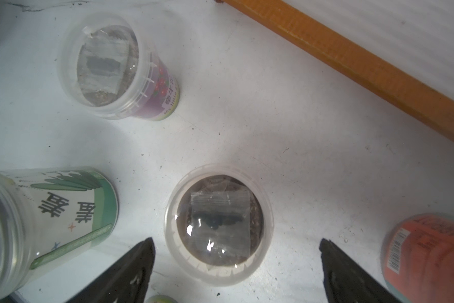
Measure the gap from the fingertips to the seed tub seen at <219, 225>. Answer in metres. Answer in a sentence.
The distance from the fingertips to the seed tub seen at <219, 225> is 0.018 meters.
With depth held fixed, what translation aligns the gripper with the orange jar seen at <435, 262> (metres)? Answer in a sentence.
Lining up the fingers on the orange jar seen at <435, 262> means moving them 0.127 meters right and 0.020 meters down.
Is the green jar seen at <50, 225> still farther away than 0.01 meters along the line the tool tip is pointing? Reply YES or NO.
YES.
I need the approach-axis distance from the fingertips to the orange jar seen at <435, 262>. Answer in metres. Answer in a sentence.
The gripper's remaining advance to be level with the orange jar seen at <435, 262> is 0.007 meters.
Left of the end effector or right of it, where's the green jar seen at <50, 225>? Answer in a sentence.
To line up with the green jar seen at <50, 225>, the gripper must shift left.
